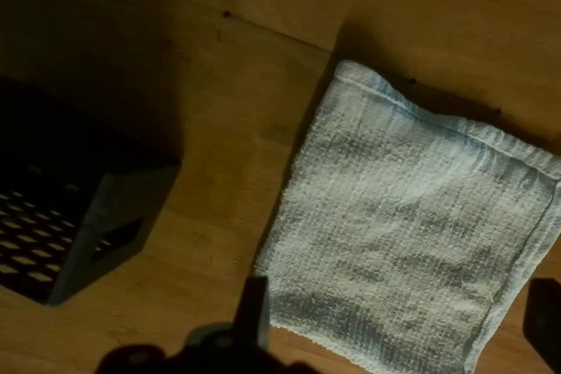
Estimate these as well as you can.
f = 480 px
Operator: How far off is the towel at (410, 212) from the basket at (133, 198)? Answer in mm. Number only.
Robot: 195
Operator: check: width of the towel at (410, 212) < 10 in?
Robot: Yes
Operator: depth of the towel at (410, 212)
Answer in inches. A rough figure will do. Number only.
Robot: 14
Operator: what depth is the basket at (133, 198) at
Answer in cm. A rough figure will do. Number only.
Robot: 30
